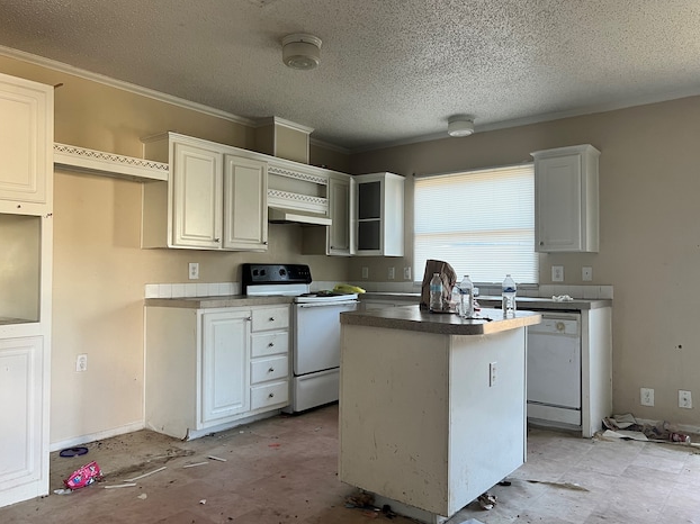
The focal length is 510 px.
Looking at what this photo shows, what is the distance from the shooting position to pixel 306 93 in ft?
12.6

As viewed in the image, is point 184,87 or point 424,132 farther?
point 424,132

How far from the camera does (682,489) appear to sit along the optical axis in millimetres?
2673

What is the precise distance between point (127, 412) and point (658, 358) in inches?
153

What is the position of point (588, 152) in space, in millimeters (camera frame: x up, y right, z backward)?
(842, 1827, -3926)

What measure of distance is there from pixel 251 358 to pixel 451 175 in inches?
101

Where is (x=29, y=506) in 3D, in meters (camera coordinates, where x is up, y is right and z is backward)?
(-1.18, -1.54, -2.45)

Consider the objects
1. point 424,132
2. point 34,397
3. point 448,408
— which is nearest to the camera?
point 448,408

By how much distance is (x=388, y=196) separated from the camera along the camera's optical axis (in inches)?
198

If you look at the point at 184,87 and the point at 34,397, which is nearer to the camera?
the point at 34,397

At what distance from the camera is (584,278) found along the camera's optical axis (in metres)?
4.12

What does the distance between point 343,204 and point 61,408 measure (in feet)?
9.76

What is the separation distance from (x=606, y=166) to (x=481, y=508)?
114 inches

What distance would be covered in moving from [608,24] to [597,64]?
571 millimetres

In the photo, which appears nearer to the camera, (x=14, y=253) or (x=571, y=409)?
(x=14, y=253)

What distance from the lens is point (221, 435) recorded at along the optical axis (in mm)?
3560

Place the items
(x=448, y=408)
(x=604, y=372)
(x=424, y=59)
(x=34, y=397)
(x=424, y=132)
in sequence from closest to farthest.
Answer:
(x=448, y=408) < (x=34, y=397) < (x=424, y=59) < (x=604, y=372) < (x=424, y=132)

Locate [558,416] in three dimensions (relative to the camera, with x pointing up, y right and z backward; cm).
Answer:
(-112, 151, -368)

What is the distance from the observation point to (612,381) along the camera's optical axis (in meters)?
3.95

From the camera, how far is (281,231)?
15.8 feet

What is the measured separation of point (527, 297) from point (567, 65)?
1893 millimetres

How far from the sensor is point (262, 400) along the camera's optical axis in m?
3.84

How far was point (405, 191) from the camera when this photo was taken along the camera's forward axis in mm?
5249
